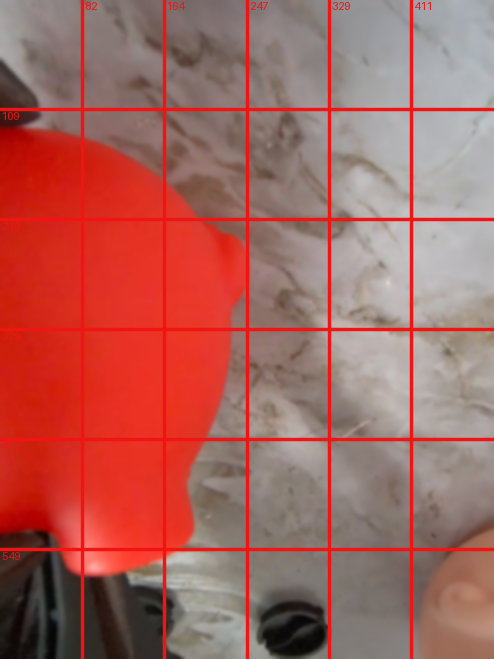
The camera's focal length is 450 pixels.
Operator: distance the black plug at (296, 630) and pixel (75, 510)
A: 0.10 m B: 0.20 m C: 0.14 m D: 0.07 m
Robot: B
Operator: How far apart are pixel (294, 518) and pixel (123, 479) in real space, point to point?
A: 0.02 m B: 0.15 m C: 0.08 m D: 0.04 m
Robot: B
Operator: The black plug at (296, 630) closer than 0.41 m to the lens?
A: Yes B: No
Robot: A
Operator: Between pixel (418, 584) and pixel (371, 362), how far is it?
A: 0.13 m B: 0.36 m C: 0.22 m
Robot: A
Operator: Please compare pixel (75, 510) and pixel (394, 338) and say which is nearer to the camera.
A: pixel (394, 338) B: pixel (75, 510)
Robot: B
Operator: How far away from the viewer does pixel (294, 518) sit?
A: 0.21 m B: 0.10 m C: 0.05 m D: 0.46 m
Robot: A
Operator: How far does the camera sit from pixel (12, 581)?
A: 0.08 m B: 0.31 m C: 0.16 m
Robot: A
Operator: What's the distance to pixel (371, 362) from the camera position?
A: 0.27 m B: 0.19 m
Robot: B
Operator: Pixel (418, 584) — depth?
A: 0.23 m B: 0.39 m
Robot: A
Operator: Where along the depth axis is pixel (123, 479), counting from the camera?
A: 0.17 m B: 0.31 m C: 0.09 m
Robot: C
